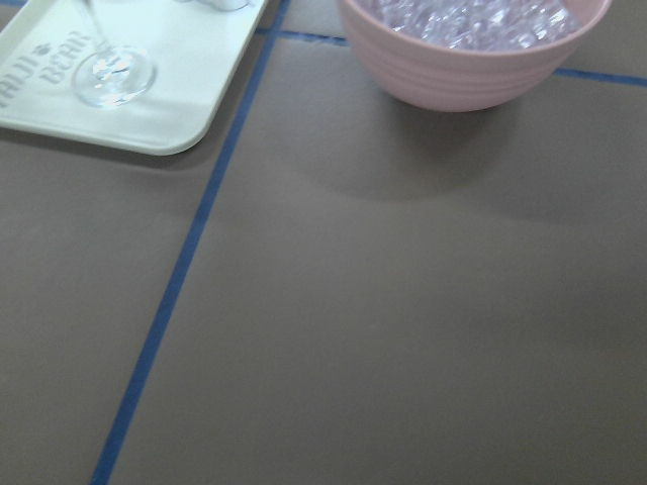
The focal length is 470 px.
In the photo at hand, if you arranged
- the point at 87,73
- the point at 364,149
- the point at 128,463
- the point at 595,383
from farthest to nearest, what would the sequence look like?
the point at 87,73, the point at 364,149, the point at 595,383, the point at 128,463

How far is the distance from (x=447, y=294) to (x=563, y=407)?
9.3cm

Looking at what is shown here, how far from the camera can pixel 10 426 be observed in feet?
0.836

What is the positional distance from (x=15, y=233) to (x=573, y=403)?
1.224 ft

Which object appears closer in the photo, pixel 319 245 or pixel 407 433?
pixel 407 433

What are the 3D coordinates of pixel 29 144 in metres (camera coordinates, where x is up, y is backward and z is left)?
(0.077, -0.361, 0.227)

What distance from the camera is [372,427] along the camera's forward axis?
26.6 cm

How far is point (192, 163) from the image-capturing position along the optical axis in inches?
14.04

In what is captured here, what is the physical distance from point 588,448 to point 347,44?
365mm

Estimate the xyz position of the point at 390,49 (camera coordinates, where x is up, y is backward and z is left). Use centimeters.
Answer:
(12.9, -31.0, -4.4)

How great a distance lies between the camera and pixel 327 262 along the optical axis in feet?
1.039

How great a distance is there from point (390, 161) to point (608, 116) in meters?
0.195

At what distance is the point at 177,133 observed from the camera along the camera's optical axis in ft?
1.203

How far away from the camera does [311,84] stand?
0.404m

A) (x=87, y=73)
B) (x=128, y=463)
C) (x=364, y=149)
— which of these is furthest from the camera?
(x=87, y=73)

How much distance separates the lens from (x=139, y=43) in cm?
42.1

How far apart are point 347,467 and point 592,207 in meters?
0.255

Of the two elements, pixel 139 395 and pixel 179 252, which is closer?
pixel 139 395

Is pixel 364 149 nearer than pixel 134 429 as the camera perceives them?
No

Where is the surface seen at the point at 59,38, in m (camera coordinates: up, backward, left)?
(0.187, -0.422, 0.239)

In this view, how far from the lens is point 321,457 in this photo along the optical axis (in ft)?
0.846

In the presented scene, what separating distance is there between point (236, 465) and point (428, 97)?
0.268 meters

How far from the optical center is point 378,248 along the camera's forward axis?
32.3cm
